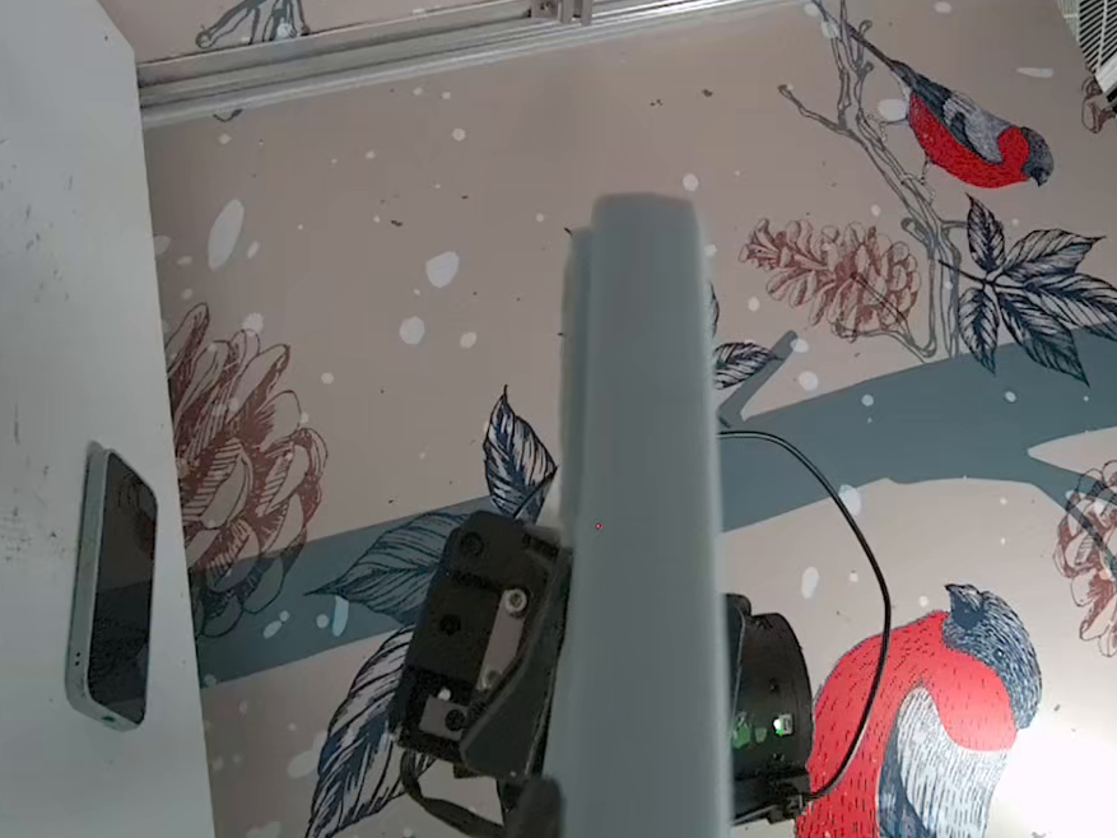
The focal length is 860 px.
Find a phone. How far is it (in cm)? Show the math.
Location: (116, 525)
Edge pixels: (104, 722), (124, 459)
Size in pixels = √((124 − 104)² + (722 − 459)²) = 264 px
Actual size ≈ 15.1 cm
Depth = focal length × actual size / size in pixels = 860 × 15.1 / 264 = 49.2 cm
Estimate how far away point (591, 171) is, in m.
0.837
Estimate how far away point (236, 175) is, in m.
0.817
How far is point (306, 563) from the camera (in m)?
0.725
